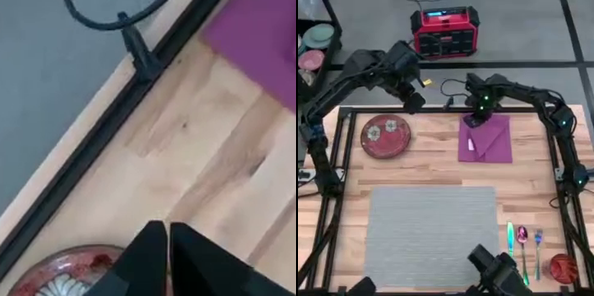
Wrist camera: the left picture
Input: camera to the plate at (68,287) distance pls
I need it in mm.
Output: Maybe 382 mm.
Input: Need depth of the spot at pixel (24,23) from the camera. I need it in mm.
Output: I'd estimate 1354 mm.
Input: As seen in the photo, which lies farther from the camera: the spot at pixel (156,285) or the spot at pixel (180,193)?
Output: I'd go with the spot at pixel (180,193).
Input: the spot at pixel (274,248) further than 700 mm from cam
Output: no
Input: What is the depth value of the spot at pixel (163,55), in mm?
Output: About 422 mm from the camera.
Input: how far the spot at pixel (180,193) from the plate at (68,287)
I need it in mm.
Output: roughly 148 mm
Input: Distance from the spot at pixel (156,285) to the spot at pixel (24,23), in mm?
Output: They're about 1428 mm apart.
